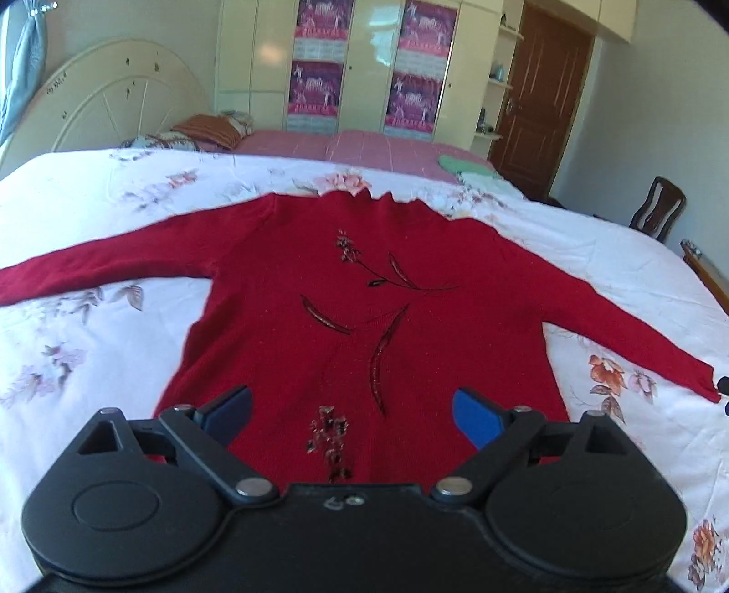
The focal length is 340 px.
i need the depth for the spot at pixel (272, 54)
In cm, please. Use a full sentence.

The range from the camera to the spot at pixel (272, 54) is 193.4 centimetres.

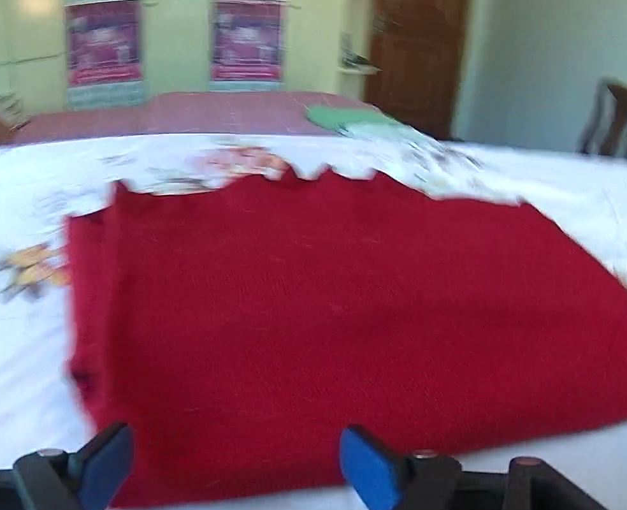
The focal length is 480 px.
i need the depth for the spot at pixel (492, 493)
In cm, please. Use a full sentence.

The range from the camera to the spot at pixel (492, 493) is 8.8 centimetres.

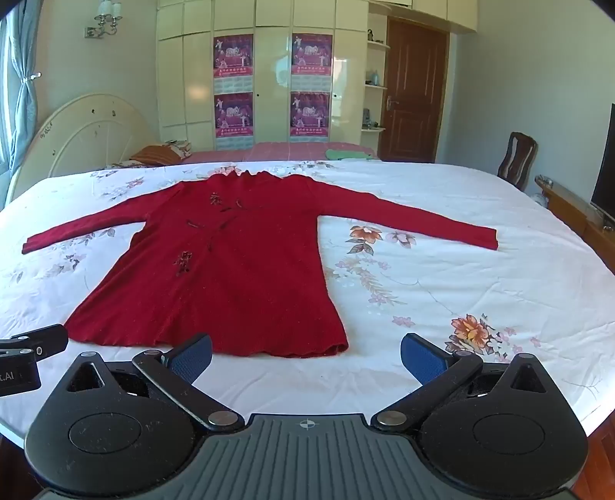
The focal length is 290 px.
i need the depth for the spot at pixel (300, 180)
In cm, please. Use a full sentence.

The range from the camera to the spot at pixel (300, 180) is 66.6 centimetres.

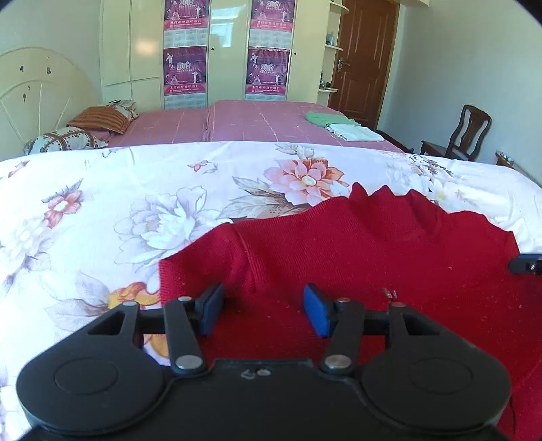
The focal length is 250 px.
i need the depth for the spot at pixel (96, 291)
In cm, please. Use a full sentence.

The range from the camera to the spot at pixel (96, 291) is 14.7 centimetres.

